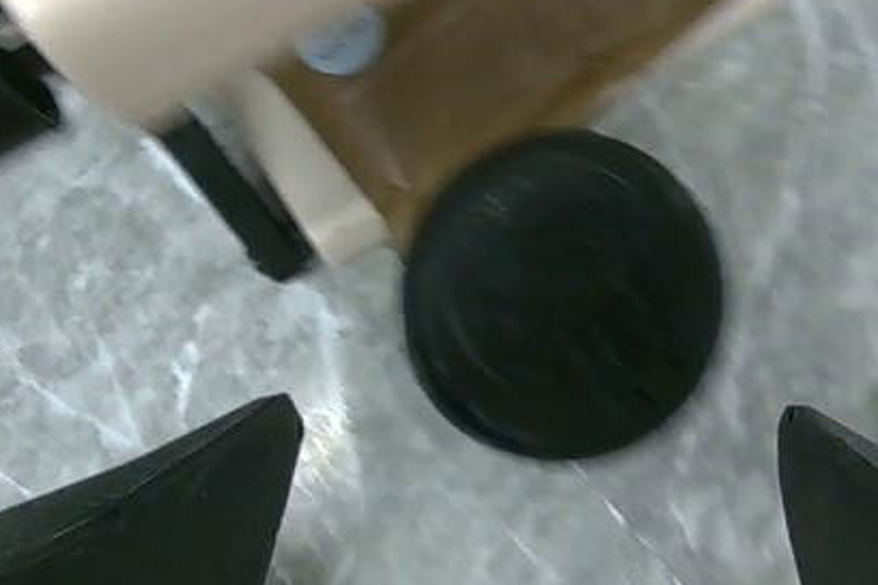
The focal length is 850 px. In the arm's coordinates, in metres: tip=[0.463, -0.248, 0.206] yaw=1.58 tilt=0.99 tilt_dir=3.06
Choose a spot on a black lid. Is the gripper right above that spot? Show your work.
Black lid: at (562, 287)
Where the gripper would land: (508, 415)
Gap right in the image ≈ 0.013 m
Gap up in the image ≈ 0.033 m
Image right, in the arm's axes = (cos(yaw), sin(yaw)) = (cos(1.58), sin(1.58)) = (-0.009, 1.000)
Image up, in the arm's axes = (-sin(yaw), cos(yaw)) = (-1.000, -0.009)
Move = gap right * image right + gap up * image up = 0.013 * (-0.009, 1.000) + 0.033 * (-1.000, -0.009) = (-0.033, 0.013) m
Goal = tip + move = (0.463, -0.248) + (-0.033, 0.013) = (0.430, -0.235) m
Length of the move = sqrt((-0.033)^2 + 0.013^2) = 0.035 m
Lined up (within 0.02 m)? 0.035 >= 0.02, so no
